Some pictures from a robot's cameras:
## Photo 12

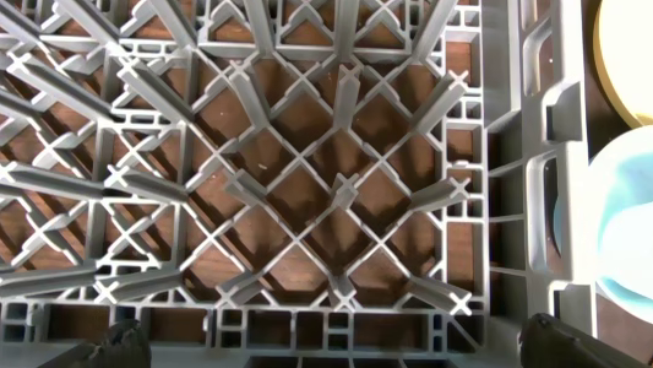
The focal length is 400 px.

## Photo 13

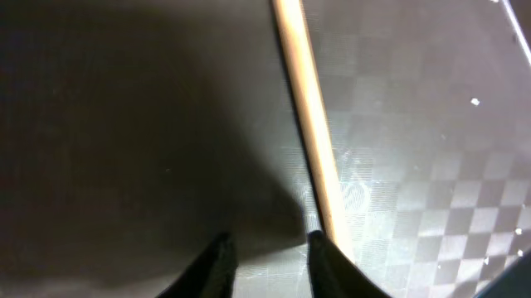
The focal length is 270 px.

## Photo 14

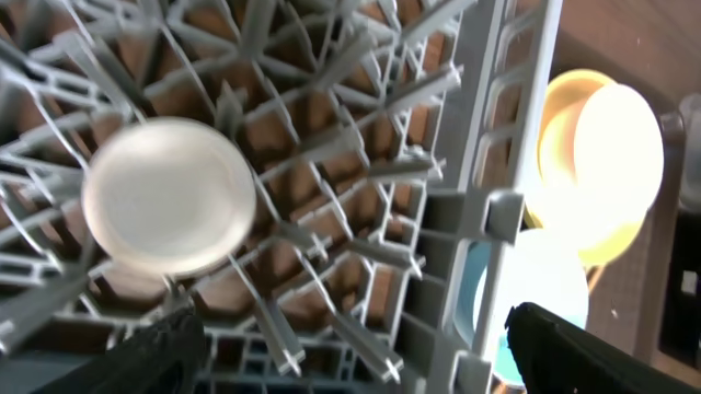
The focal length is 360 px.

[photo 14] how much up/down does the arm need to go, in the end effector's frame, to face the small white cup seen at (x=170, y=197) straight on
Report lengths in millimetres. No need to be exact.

14 mm up

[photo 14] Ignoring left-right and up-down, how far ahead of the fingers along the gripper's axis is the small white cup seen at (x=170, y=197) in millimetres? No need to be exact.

48 mm

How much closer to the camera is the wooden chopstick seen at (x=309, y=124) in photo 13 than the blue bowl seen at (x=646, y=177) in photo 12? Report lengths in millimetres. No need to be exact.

164 mm

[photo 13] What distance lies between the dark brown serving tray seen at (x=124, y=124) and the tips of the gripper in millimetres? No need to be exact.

60 mm

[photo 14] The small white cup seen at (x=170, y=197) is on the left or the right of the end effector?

Left

